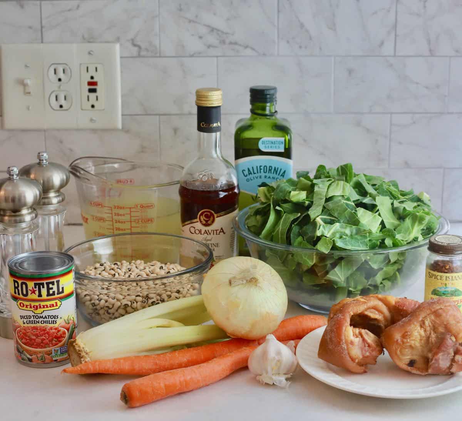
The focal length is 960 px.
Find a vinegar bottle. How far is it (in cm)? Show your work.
Location: (210, 183)
Endpoints: (205, 87), (215, 262)
Size in pixels = sqrt((215 - 205)^2 + (262 - 87)^2) = 175 px
True size: about 21.2 cm
Depth = focal length * true size / size in pixels = 960 * 21.2 / 175 = 116.3 cm
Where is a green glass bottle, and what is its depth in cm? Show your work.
Location: (260, 147)
Endpoints: (246, 254), (268, 87)
Size in pixels = sqrt((268 - 246)^2 + (254 - 87)^2) = 168 px
True size: about 21.7 cm
Depth = focal length * true size / size in pixels = 960 * 21.7 / 168 = 124.0 cm
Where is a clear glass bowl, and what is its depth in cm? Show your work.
Location: (327, 261)
Endpoints: (251, 256), (423, 273)
Size in pixels = sqrt((423 - 251)^2 + (273 - 256)^2) = 173 px
True size: about 19.6 cm
Depth = focal length * true size / size in pixels = 960 * 19.6 / 173 = 108.8 cm
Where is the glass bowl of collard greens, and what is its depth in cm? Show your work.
Location: (339, 234)
Endpoints: (236, 228), (445, 232)
Size in pixels = sqrt((445 - 236)^2 + (232 - 228)^2) = 209 px
True size: about 23.8 cm
Depth = focal length * true size / size in pixels = 960 * 23.8 / 209 = 109.3 cm
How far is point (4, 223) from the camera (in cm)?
103.4
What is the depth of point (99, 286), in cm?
105.8
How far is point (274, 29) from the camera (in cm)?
132.0
